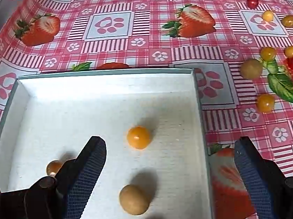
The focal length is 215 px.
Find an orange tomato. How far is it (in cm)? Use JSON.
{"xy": [138, 137], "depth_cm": 18.7}
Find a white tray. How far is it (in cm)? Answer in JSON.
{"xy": [112, 78], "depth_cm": 21.9}
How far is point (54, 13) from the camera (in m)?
0.339
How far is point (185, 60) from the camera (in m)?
0.271
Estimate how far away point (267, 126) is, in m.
0.216
